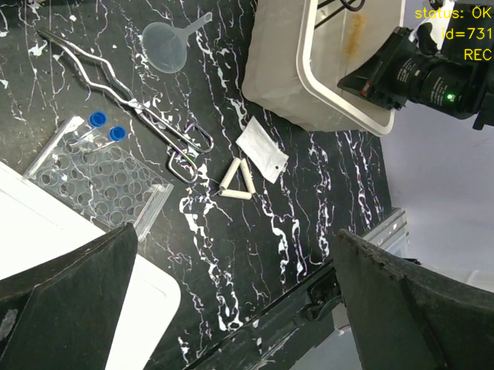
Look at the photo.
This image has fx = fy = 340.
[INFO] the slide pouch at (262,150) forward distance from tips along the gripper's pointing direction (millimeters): 299
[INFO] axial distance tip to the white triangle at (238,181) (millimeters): 245
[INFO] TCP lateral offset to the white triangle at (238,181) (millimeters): right by 5
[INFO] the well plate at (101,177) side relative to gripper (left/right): left
